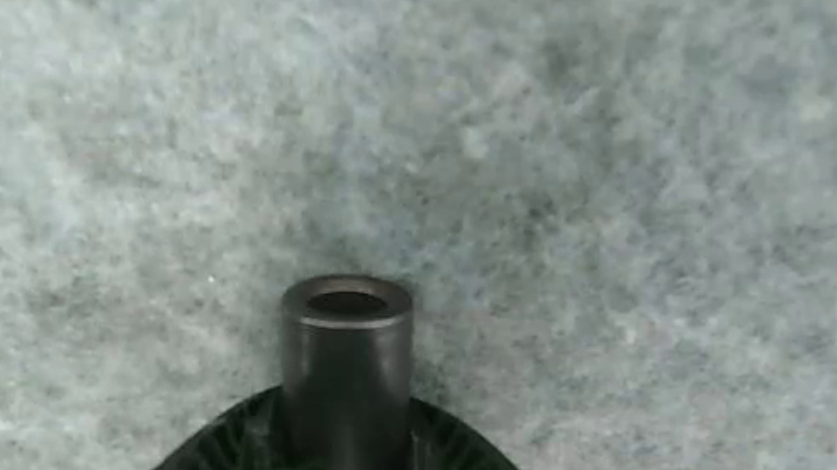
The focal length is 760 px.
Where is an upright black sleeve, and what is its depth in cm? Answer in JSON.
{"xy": [345, 387], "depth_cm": 10.3}
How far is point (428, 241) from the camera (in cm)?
11.3
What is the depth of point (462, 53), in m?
0.104
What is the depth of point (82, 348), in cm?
12.0
